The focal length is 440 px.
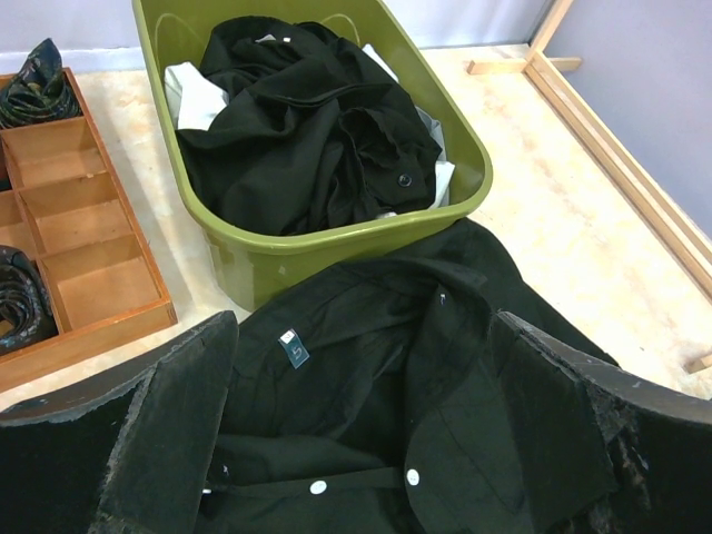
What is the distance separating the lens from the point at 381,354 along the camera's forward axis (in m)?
0.363

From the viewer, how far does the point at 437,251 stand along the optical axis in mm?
394

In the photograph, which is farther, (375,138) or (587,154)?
(587,154)

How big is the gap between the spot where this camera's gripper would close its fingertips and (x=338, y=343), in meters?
0.229

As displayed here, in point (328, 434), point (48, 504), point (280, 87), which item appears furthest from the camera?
point (280, 87)

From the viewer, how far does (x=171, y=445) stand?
0.329 feet

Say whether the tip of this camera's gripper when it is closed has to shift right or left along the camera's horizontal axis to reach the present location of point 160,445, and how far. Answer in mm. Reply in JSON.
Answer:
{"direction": "left", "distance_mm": 45}

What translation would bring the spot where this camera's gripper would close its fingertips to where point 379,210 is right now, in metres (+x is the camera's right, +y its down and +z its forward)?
(0.013, -0.064, 0.195)

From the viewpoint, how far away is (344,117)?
360mm

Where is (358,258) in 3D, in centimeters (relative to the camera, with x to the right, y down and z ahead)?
(-0.3, -0.8, 37.8)

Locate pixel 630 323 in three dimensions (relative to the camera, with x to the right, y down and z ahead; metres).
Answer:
(0.351, 0.072, 0.563)

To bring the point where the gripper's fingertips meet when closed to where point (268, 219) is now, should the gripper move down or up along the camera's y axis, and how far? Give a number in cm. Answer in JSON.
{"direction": "up", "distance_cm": 5.7}

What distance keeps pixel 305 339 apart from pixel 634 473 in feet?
1.077

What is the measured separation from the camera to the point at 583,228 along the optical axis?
0.639m

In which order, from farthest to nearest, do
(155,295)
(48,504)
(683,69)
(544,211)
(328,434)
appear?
(683,69), (544,211), (155,295), (328,434), (48,504)

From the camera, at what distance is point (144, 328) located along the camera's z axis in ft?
1.325

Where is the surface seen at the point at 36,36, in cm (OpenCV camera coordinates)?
(-42.1, -29.9, 55.6)

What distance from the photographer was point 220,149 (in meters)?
0.352

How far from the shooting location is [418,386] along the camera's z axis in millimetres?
345

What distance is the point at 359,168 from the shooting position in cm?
35.2

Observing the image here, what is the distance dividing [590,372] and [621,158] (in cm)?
75.0

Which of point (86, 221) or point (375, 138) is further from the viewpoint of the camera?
point (86, 221)

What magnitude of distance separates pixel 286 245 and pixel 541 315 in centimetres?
32.4

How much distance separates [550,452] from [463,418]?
30.9 centimetres

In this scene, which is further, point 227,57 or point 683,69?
point 683,69

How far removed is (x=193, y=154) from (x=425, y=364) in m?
0.253

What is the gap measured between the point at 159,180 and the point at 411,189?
1.034ft
